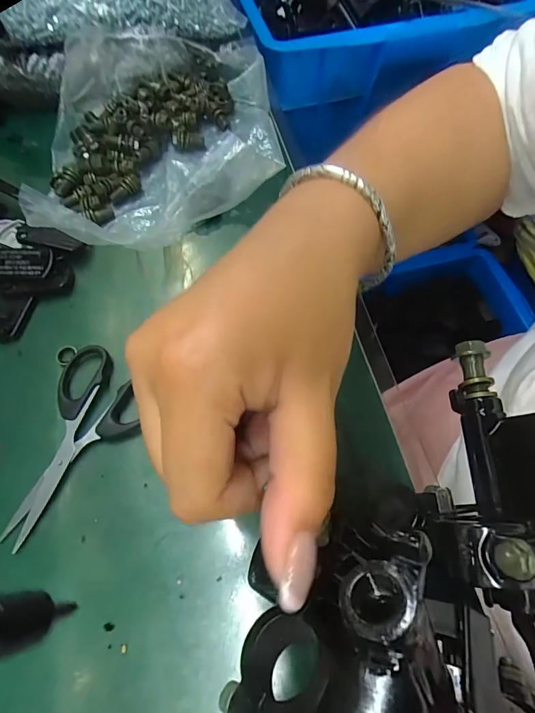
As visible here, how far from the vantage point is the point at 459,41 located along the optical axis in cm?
49.2

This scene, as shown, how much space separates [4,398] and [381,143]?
11.51 inches

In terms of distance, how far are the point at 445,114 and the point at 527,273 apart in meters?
0.630

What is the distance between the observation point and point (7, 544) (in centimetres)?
23.5

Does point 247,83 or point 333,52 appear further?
point 333,52

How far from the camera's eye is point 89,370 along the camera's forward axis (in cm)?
27.7

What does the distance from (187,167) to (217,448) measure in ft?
1.057

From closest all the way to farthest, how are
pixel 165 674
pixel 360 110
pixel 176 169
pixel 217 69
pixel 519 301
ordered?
pixel 165 674
pixel 176 169
pixel 217 69
pixel 360 110
pixel 519 301

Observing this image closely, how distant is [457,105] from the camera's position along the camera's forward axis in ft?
0.779

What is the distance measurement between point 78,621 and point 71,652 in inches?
0.53

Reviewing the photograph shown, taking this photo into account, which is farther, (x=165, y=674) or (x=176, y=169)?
(x=176, y=169)

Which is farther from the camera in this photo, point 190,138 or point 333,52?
point 333,52

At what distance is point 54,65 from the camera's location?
394 mm

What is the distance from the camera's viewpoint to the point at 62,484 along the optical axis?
0.808 feet

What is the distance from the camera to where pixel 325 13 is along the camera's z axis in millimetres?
511

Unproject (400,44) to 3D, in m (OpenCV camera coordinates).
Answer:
(0.153, -0.359, 0.468)

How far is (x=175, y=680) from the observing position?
0.205m

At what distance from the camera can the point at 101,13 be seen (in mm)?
380

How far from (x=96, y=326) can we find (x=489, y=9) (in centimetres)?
57.0

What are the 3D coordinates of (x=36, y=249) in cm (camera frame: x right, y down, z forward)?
(-17.6, -8.1, 30.9)

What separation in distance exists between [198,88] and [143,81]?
52 mm

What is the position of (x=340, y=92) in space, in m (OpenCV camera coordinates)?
(0.093, -0.337, 0.519)

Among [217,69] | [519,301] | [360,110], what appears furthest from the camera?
[519,301]
